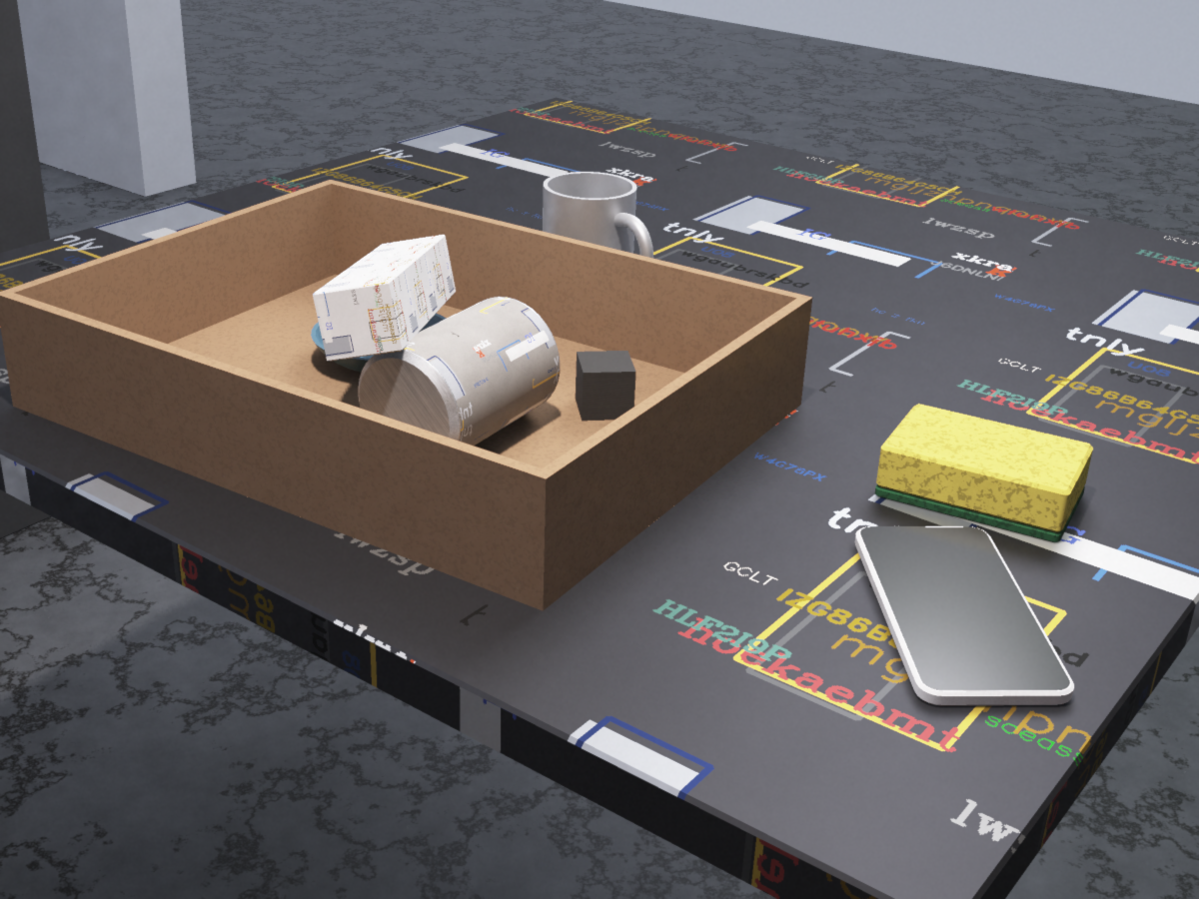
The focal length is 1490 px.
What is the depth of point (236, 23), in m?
5.46
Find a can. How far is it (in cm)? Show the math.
Position in the image: (467, 373)
Opposite edges: (433, 326), (488, 436)
Apparent size = sqrt((488 - 433)**2 + (436 - 326)**2) = 123 px
Actual size ~ 7.1 cm
Distance from the camera = focal length * actual size / apparent size = 1490 * 7.1 / 123 = 86.0 cm
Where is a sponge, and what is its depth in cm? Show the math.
Position in the image: (984, 471)
Opposite edges: (882, 448), (1082, 495)
Apparent size = sqrt((1082 - 882)**2 + (495 - 448)**2) = 205 px
Actual size ~ 11.4 cm
Distance from the camera = focal length * actual size / apparent size = 1490 * 11.4 / 205 = 82.9 cm
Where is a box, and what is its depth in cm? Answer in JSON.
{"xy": [384, 298], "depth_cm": 82.0}
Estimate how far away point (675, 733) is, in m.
0.66
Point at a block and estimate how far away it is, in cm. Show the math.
Position in the image: (604, 385)
Opposite edges: (576, 385), (634, 385)
Apparent size = 634 - 576 = 58 px
Actual size ~ 3.7 cm
Distance from the camera = focal length * actual size / apparent size = 1490 * 3.7 / 58 = 95.1 cm
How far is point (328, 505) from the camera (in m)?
0.80
